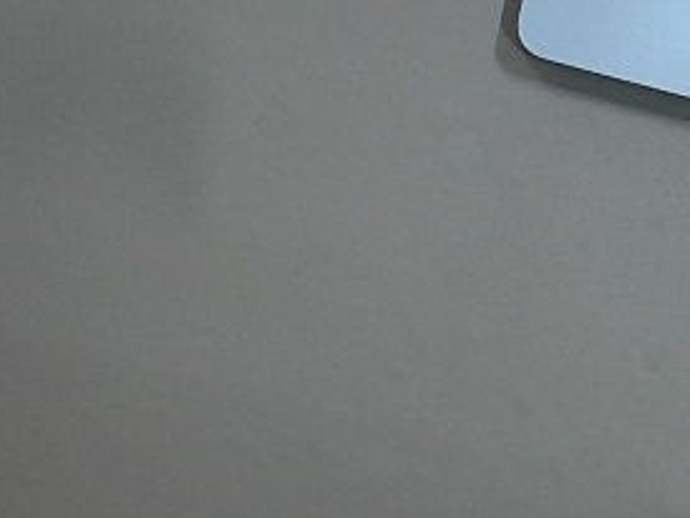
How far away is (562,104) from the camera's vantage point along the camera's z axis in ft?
1.239

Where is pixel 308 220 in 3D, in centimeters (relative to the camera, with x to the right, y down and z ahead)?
(-1.2, -1.3, 37.6)

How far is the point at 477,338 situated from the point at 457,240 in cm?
3.2

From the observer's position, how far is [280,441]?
37.4cm

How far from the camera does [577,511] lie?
14.79 inches

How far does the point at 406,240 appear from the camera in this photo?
0.376m

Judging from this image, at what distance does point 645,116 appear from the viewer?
37.8cm

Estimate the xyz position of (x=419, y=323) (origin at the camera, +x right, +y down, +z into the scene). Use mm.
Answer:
(24, 21, 376)

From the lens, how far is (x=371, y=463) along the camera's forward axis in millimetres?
375

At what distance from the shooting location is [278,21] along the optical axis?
1.235 feet

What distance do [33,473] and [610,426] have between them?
183mm

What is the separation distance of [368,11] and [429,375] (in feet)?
0.392

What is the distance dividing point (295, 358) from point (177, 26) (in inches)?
4.43

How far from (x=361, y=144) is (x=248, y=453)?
0.344 ft

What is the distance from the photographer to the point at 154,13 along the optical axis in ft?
1.233

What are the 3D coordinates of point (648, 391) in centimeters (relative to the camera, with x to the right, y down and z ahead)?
(9.8, 4.3, 37.7)

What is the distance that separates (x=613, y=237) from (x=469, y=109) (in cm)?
6.3

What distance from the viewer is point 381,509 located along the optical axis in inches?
14.75
